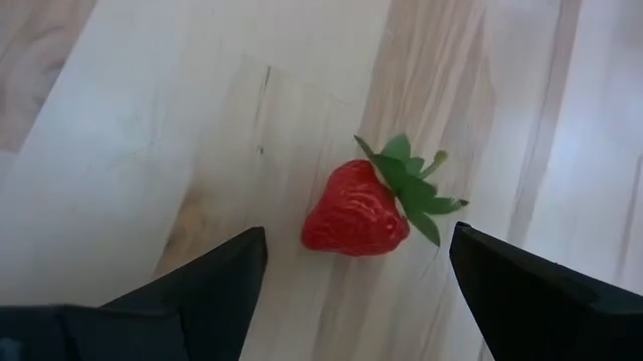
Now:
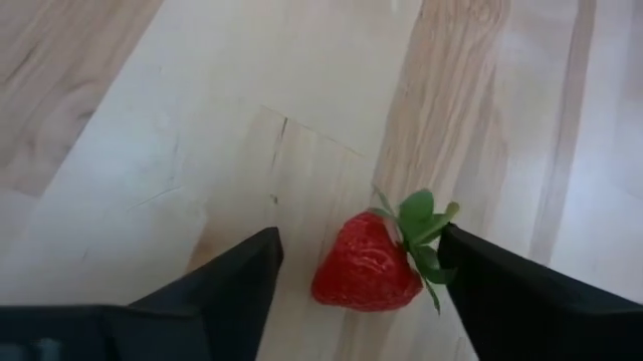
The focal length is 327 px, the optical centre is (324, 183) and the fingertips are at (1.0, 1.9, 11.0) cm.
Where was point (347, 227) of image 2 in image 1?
[336, 173]
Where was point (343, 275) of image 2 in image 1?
[332, 219]
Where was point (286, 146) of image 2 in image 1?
[270, 97]
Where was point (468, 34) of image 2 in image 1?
out of view
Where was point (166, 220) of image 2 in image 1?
[151, 174]
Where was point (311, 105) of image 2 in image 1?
[295, 54]
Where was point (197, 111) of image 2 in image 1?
[175, 63]
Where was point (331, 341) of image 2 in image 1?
[321, 287]
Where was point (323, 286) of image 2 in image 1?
[313, 231]
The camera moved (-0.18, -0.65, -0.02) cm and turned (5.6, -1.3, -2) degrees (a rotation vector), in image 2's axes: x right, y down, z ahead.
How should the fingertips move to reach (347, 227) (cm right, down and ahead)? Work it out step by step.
In image 1: (336, 173)
Lens distortion: small
Corrected for the turn = (336, 173) rotated by (-5.6, 1.3, 2) degrees = (343, 206)
Disparity in y = 206 - 227 = -21 px
Pixels from centre = 206 - 183 = 23 px
Depth = (focal length · move down - pixels from centre · move ahead) / disparity = (327 · (-0.65) - 23 · (-0.02)) / (-21) = (-212.55 - (-0.46)) / (-21) = -212.09 / (-21) = 10.1 cm
Right of the camera = (x - centre x) · depth / focal length = (347 - 324) · 10.1 / 327 = 0.7 cm
Down from the camera = (y - centre y) · depth / focal length = (227 - 183) · 10.1 / 327 = 1.4 cm
Offset = (right, down, depth) - fingertips = (0.7, 1.4, 10.1) - (1.0, 1.9, 11.0) = (-0.3, -0.5, -0.9) cm
Is that point where the fingertips would close? yes
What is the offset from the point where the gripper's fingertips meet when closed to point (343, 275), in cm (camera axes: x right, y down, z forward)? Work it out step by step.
In image 1: (332, 219)
Lens distortion: small
Corrected for the turn = (332, 219) rotated by (-5.6, 1.3, 2) degrees = (338, 252)
Disparity in y = 252 - 275 = -23 px
Pixels from centre = 252 - 183 = 69 px
Depth = (focal length · move down - pixels from centre · move ahead) / disparity = (327 · (-0.65) - 69 · (-0.02)) / (-23) = (-212.55 - (-1.38)) / (-23) = -211.17 / (-23) = 9.2 cm
Right of the camera = (x - centre x) · depth / focal length = (343 - 324) · 9.2 / 327 = 0.5 cm
Down from the camera = (y - centre y) · depth / focal length = (275 - 183) · 9.2 / 327 = 2.6 cm
Offset = (right, down, depth) - fingertips = (0.5, 2.6, 9.2) - (1.0, 1.9, 11.0) = (-0.5, 0.7, -1.8) cm
Is that point where the fingertips would close? yes
